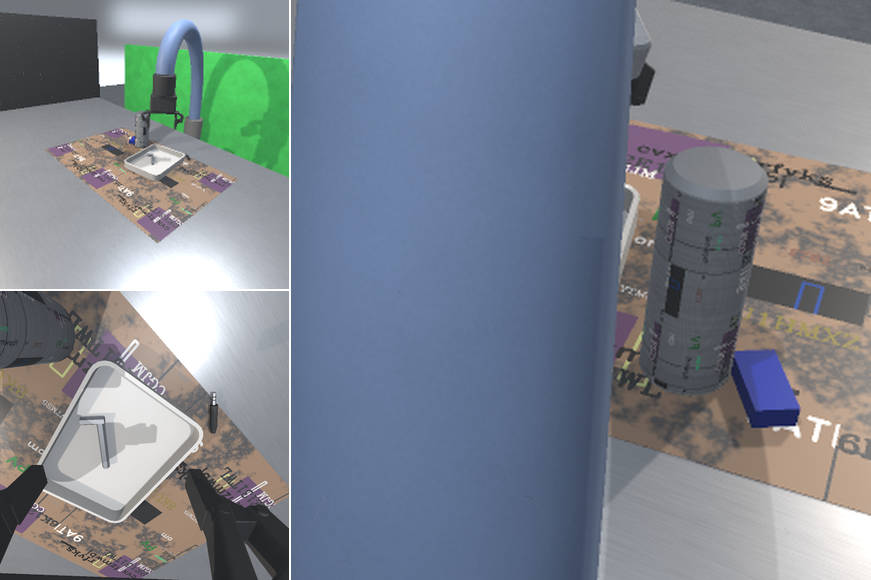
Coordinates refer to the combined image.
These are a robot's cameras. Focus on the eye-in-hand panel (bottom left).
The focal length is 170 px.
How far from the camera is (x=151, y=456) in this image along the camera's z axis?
0.723ft

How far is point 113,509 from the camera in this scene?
10.10 inches

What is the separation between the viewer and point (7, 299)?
0.225ft

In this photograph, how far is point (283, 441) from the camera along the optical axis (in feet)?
0.744

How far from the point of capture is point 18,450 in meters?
0.208

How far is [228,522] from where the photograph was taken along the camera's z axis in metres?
0.066

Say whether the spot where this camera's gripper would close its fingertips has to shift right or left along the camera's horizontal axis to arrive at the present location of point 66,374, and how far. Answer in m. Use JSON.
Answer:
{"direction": "left", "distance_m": 0.065}

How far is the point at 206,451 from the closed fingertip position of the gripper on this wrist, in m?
0.158

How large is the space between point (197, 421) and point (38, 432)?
0.625 feet

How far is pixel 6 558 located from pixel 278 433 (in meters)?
0.488

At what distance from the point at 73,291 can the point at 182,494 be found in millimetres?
264

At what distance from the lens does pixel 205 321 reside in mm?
164

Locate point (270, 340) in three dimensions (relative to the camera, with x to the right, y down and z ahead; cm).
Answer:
(11.9, -9.1, 17.6)

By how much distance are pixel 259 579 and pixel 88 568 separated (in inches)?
13.45

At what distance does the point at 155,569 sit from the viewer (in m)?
0.338

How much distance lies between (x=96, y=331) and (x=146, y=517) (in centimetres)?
25.9

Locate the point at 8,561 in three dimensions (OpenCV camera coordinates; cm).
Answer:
(-26.0, 24.0, 30.7)

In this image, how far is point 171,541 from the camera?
30.1 cm

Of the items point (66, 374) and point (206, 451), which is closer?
point (66, 374)

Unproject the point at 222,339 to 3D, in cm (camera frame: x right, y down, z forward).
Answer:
(7.4, -9.2, 17.2)

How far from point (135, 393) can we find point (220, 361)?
0.297 ft
